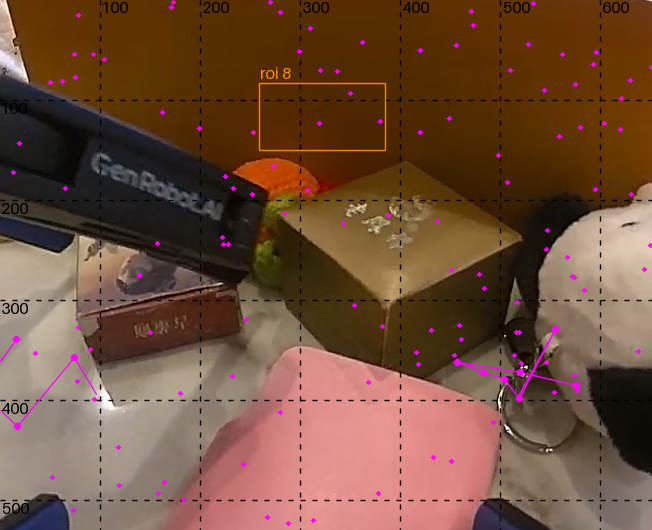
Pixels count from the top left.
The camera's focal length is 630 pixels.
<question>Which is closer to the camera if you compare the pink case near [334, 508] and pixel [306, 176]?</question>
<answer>The pink case near [334, 508].</answer>
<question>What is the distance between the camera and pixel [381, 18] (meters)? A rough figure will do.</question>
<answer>Around 0.20 meters.</answer>
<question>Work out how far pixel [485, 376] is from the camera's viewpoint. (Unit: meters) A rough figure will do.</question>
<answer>Around 0.21 meters.</answer>
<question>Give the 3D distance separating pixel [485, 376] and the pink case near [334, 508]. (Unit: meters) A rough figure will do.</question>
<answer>Around 0.08 meters.</answer>
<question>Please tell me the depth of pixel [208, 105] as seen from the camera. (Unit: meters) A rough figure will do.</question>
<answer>Around 0.25 meters.</answer>
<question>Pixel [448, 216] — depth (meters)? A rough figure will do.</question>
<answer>Around 0.20 meters.</answer>
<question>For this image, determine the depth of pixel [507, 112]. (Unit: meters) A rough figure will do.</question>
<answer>Around 0.21 meters.</answer>
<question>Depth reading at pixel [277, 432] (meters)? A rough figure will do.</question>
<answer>Around 0.17 meters.</answer>
